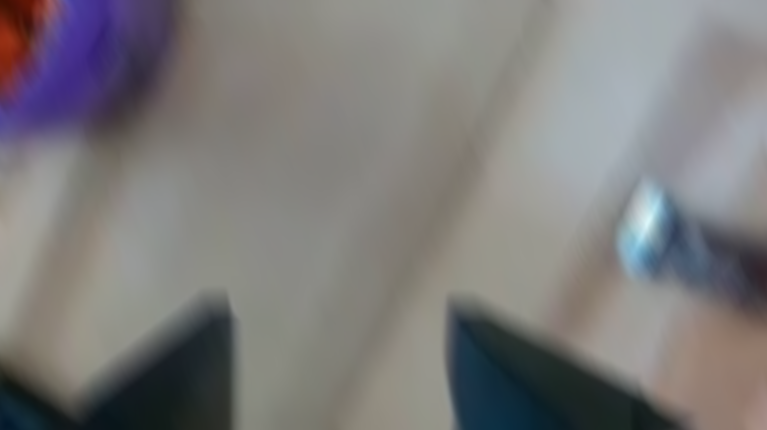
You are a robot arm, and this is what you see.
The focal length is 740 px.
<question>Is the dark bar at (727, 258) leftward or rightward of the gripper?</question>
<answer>From what I can see, right.</answer>
